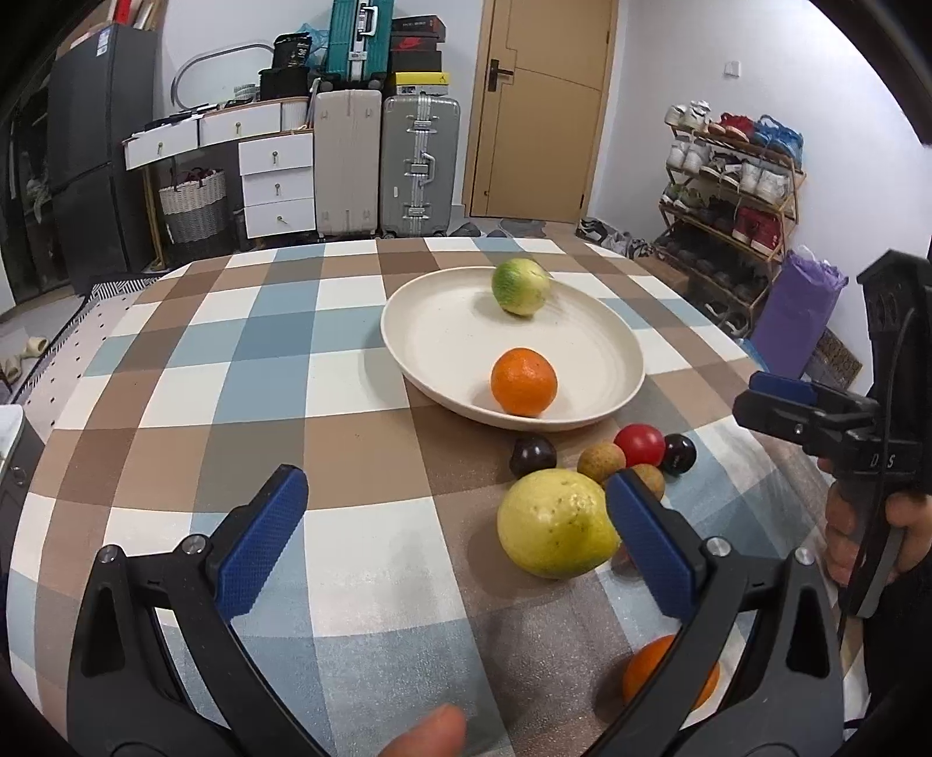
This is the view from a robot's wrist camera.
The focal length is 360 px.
Hooking the red fruit at (642, 442) and towing it leftward across the picture would take it which way, toward the centre or away from the centre?
A) toward the centre B) away from the centre
A
Starting at the camera, which would the arm touch after the longer straight move, the green-yellow fruit at (554, 527) or the red fruit at (642, 442)?
A) the green-yellow fruit B) the red fruit
B
With y measured upward from the image's bottom edge, is the y of the green-yellow fruit at (554, 527) greater than the y of the orange at (522, 379)?
A) no B) yes
A
In a NumPy image array indexed as img[row, col] with row 0 at the top, is the row index of the green-yellow fruit at (554, 527) smaller than that of the orange at (522, 379)?
A) no B) yes
A
